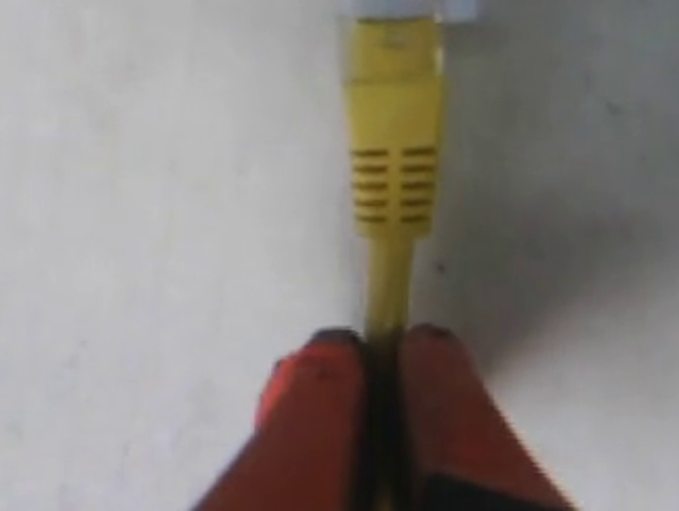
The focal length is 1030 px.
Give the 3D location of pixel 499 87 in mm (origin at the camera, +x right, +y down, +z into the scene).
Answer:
(20, -21, 126)

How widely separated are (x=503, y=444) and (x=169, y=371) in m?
0.065

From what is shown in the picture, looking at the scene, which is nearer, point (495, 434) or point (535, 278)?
point (495, 434)

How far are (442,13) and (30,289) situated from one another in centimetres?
7.3

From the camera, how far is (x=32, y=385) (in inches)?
5.94

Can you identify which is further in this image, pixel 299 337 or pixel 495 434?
pixel 299 337

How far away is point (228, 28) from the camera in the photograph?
0.436 ft

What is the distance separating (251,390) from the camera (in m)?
0.143

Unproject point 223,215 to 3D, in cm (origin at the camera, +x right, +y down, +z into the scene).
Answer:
(-1.5, -0.5, 13.8)

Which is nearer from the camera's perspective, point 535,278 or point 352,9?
point 352,9

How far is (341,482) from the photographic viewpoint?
86mm

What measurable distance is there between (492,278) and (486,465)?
0.045 m

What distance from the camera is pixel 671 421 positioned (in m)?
0.129

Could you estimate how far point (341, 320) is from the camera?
0.137 metres

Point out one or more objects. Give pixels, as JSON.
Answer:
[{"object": "yellow ethernet cable", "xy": [394, 125]}]

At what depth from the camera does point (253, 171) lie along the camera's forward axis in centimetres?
13.6

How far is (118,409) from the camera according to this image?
0.486 feet
